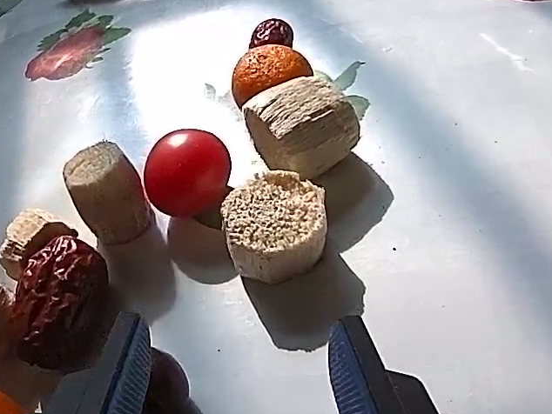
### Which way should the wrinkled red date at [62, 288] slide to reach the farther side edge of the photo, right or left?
right

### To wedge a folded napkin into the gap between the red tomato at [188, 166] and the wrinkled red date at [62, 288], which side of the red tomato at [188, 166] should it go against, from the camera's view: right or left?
left

